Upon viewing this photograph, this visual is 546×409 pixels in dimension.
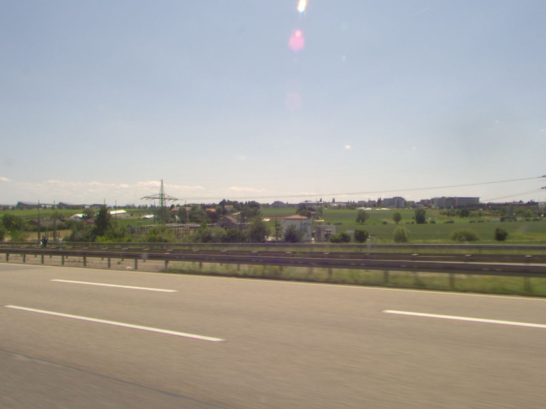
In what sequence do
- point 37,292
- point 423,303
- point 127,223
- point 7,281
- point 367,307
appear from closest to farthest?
point 367,307, point 423,303, point 37,292, point 7,281, point 127,223

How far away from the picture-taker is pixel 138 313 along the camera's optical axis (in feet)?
28.0

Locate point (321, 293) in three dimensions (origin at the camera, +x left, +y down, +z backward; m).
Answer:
(-1.32, 2.32, -11.86)

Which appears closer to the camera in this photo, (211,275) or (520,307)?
(520,307)

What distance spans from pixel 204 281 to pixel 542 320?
10.1m

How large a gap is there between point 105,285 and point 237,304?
582 cm

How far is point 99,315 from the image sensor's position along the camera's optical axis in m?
8.34

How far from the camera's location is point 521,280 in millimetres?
12610

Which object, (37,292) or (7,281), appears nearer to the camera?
(37,292)

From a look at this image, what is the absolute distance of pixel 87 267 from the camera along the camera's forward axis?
831 inches

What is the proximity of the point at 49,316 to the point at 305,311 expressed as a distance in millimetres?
4872

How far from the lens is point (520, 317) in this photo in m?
8.36

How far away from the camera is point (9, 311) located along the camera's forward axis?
8669mm

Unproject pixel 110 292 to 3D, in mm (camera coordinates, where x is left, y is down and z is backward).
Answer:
(4378, 2266, -11836)

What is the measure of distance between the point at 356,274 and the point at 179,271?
7411 mm

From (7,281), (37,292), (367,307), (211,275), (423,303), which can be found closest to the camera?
(367,307)

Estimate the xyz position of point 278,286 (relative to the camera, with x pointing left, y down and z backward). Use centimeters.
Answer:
(-17, 242, -1339)

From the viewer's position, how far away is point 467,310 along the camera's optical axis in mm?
9223

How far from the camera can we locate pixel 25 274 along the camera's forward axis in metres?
17.2

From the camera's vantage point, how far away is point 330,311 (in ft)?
29.0

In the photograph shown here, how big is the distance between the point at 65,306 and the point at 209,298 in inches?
125

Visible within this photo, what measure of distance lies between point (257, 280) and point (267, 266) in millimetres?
1373

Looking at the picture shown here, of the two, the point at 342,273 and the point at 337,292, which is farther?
the point at 342,273
